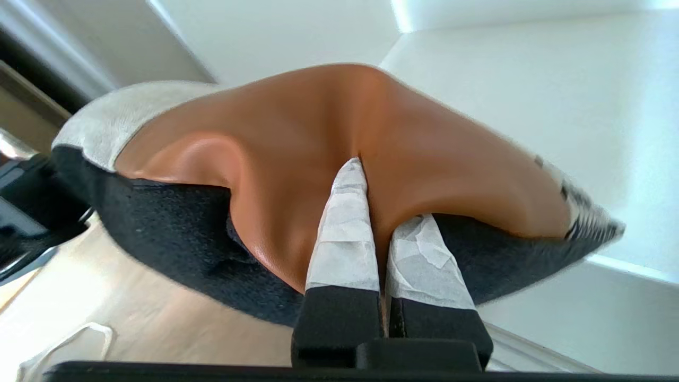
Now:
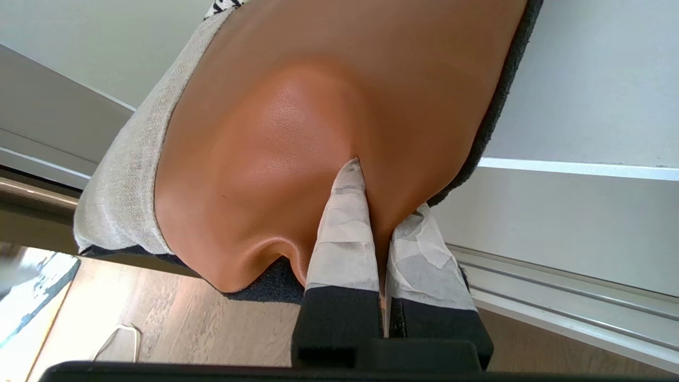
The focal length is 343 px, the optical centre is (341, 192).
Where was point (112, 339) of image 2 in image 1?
[76, 337]
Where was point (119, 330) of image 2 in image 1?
[87, 328]
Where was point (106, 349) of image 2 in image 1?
[66, 345]
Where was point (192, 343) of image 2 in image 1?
[174, 355]
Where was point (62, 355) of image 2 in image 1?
[1, 344]
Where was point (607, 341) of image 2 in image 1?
out of view
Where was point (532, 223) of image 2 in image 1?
[525, 304]
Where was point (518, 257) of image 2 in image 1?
[510, 330]
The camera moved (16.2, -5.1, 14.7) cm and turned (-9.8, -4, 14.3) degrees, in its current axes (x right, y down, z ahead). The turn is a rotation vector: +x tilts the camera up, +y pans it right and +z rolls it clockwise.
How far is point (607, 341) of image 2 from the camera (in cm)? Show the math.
Match in image 1: out of view, so can't triangulate
Depth by eye ≈ 53.4 cm
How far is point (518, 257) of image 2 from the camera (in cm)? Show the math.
Match in image 1: (510, 330)
Lens distortion: small
Corrected for the turn = (510, 330) rotated by (9.8, 4, -14.3) degrees = (555, 222)
Shift in x = 555 − 518 = 37 px
Pixels from centre = 555 − 341 = 214 px
Depth = (focal length × move right − pixels from centre × move ahead) / shift = (343 × 16.2 − 214 × 14.7) / 37 = (5556.6 − 3145.8) / 37 = 2410.8 / 37 = 65.2 cm
